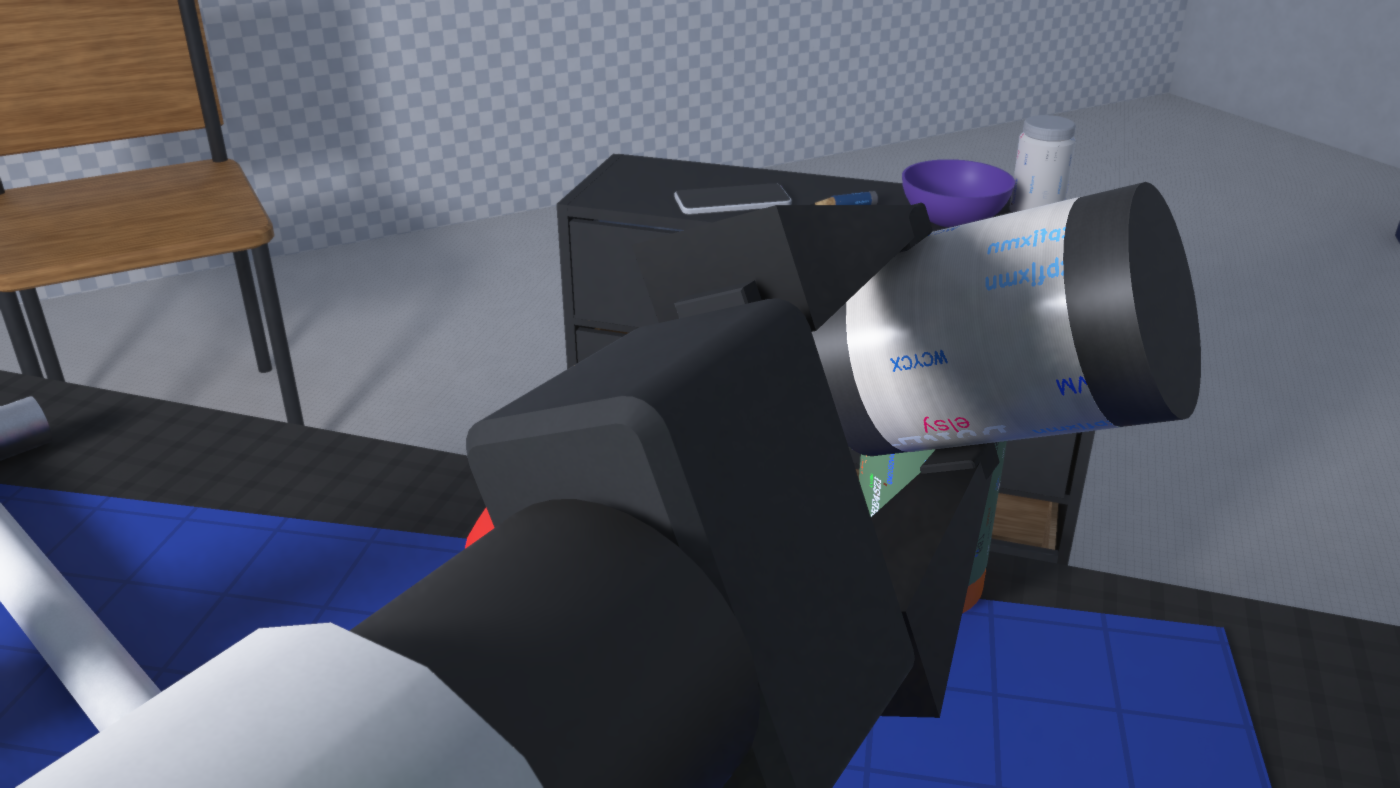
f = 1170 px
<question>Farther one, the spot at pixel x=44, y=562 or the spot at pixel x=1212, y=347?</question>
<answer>spot at pixel x=1212, y=347</answer>
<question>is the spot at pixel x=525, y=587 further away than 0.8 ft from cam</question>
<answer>no</answer>
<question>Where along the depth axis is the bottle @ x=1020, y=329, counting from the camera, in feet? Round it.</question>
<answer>1</answer>
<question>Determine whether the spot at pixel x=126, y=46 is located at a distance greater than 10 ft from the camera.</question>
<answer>no</answer>
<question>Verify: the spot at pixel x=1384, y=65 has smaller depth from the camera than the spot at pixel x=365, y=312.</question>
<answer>no</answer>
